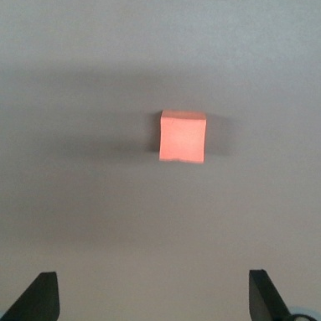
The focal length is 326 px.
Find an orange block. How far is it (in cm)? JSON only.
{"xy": [182, 136], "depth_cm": 44.8}
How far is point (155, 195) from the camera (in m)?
0.541
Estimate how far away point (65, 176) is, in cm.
53.7
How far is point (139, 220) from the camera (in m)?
0.556
